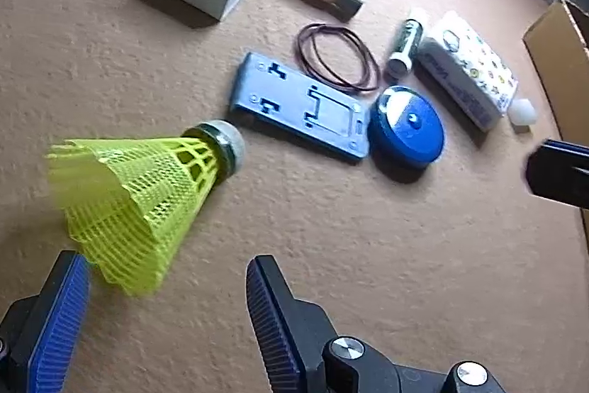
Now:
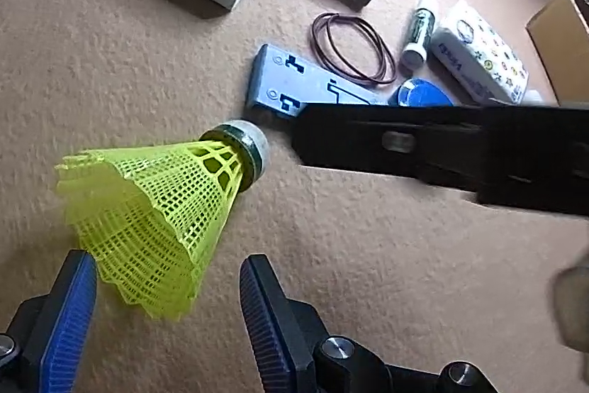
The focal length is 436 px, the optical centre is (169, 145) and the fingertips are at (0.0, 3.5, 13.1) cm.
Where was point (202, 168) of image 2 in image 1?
[174, 159]
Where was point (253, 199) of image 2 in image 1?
[230, 193]
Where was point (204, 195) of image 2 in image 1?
[175, 182]
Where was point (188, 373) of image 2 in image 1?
[162, 350]
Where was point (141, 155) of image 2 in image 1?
[118, 145]
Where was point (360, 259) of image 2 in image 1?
[333, 255]
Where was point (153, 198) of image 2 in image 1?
[126, 181]
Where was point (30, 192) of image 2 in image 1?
[27, 181]
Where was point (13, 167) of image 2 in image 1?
[12, 157]
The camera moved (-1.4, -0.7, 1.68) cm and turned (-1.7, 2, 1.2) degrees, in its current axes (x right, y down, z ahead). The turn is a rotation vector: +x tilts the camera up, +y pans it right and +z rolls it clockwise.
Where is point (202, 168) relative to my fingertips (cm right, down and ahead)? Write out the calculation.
Same point in image 1: (174, 159)
Lens distortion: small
With the camera's turn undone = (174, 159) rotated by (1.7, -2, -1.2) degrees = (159, 146)
Disparity in x = 159 - 202 = -43 px
Pixels from centre = 159 - 169 = -10 px
Depth = (focal length · move right - pixels from centre · move ahead) / disparity = (436 · (-1.4) - (-10) · 1.68) / (-43) = (-610.4 - (-16.8)) / (-43) = -593.6 / (-43) = 13.8 cm
Right of the camera = (x - centre x) · depth / focal length = (202 - 169) · 13.8 / 436 = 1.0 cm
Down from the camera = (y - centre y) · depth / focal length = (168 - 145) · 13.8 / 436 = 0.7 cm
From the fingertips = (right, down, depth) - fingertips = (1.0, 0.7, 13.8) - (0.0, 3.5, 13.1) = (1.0, -2.8, 0.7) cm
If I closed now, would that point be between the fingertips? no
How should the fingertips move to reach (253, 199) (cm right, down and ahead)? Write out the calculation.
Same point in image 1: (230, 193)
Lens distortion: small
With the camera's turn undone = (230, 193) rotated by (1.7, -2, -1.2) degrees = (215, 179)
Disparity in x = 215 - 253 = -38 px
Pixels from centre = 215 - 169 = 46 px
Depth = (focal length · move right - pixels from centre · move ahead) / disparity = (436 · (-1.4) - 46 · 1.68) / (-38) = (-610.4 - 77.28) / (-38) = -687.68 / (-38) = 18.1 cm
Right of the camera = (x - centre x) · depth / focal length = (253 - 169) · 18.1 / 436 = 3.5 cm
Down from the camera = (y - centre y) · depth / focal length = (199 - 145) · 18.1 / 436 = 2.2 cm
From the fingertips = (right, down, depth) - fingertips = (3.5, 2.2, 18.1) - (0.0, 3.5, 13.1) = (3.5, -1.3, 5.0) cm
If I closed now, would that point be between the fingertips? no
